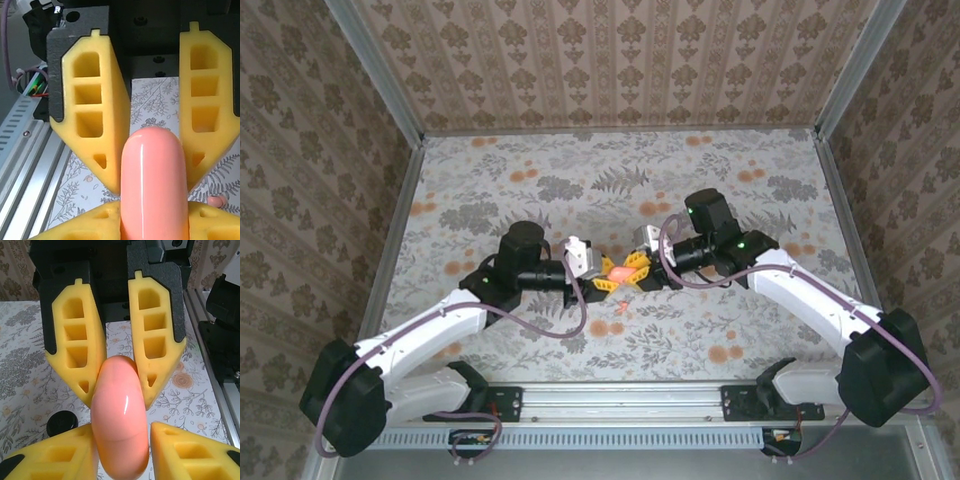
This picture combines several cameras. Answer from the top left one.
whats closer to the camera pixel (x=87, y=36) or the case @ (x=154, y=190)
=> case @ (x=154, y=190)
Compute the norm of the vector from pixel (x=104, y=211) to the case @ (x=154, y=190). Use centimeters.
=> 2.1
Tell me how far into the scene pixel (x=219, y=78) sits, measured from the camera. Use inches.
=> 3.7
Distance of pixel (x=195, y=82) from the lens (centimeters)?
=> 9.7
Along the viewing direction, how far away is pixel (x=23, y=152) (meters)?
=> 0.390
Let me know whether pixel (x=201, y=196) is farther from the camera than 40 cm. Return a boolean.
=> false
